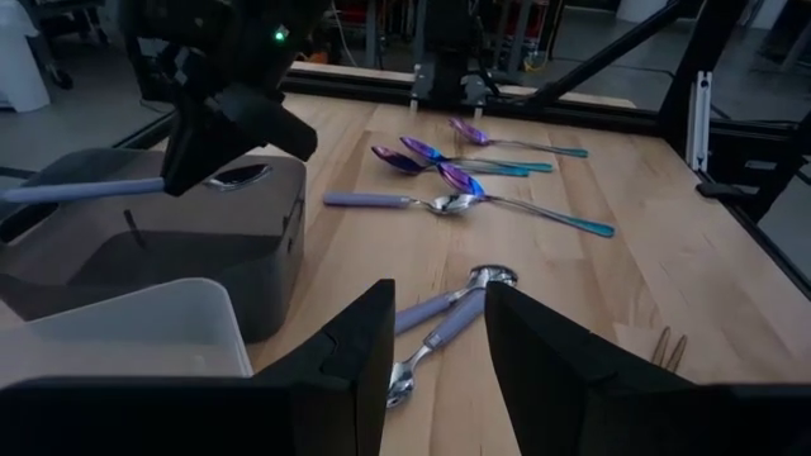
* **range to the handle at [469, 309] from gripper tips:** 0.229 metres
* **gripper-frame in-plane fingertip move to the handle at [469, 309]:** 0.038 metres right, 0.116 metres down
